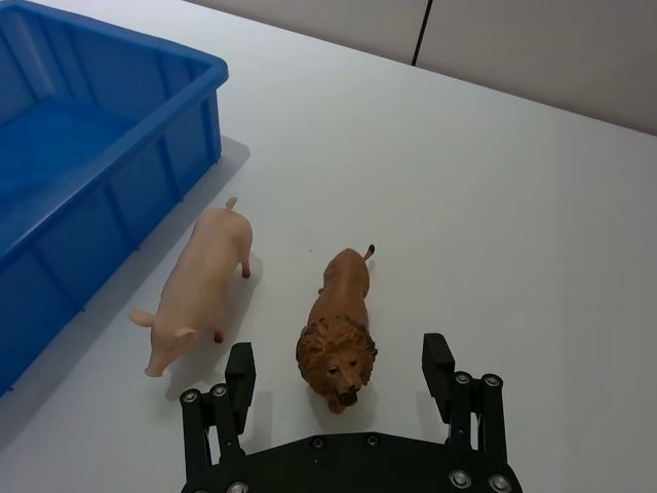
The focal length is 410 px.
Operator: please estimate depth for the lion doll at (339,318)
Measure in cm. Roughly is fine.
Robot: 17 cm
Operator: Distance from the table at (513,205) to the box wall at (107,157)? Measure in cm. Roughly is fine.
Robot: 28 cm
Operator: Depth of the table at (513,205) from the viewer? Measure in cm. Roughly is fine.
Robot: 31 cm
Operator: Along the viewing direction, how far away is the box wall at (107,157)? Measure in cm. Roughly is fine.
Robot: 20 cm
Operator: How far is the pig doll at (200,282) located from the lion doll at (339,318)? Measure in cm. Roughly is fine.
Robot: 7 cm
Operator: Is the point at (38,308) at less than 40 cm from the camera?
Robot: Yes
